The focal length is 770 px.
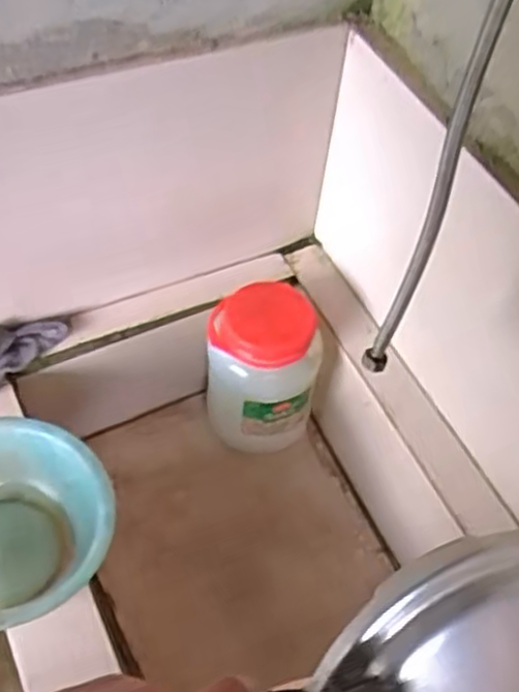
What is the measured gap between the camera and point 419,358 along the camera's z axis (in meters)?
1.046

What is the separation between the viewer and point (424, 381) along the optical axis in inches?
41.37

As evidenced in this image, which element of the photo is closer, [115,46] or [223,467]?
[115,46]

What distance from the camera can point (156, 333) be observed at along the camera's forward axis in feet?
3.947

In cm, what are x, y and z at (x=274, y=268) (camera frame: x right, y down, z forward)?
(2.5, -12.9, 128.9)

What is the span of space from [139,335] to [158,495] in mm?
264

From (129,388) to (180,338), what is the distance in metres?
0.134

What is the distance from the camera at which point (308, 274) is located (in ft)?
4.246

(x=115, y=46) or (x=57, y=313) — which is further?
(x=57, y=313)

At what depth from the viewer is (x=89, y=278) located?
3.878 ft

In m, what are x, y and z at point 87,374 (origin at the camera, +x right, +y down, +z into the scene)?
(-0.274, 0.046, 1.222)

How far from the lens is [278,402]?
1175mm

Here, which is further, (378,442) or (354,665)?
(378,442)

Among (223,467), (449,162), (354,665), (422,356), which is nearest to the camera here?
(354,665)

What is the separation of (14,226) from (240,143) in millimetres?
329

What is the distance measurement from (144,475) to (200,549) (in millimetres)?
154

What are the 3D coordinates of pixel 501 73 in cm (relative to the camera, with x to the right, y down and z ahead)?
(26.9, -30.2, 86.3)

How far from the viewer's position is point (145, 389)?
1.299m

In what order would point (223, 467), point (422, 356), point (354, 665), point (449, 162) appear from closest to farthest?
point (354, 665), point (449, 162), point (422, 356), point (223, 467)

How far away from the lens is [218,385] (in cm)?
119.3

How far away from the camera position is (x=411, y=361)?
1052 millimetres

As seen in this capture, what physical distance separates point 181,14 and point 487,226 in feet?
1.460

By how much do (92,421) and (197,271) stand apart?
0.315 meters
